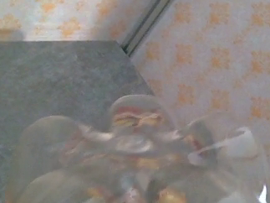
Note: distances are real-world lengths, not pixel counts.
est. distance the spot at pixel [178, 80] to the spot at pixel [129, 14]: 194mm
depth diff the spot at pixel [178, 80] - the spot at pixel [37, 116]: 254mm
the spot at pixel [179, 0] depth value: 781mm
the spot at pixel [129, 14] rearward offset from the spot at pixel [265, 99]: 123mm
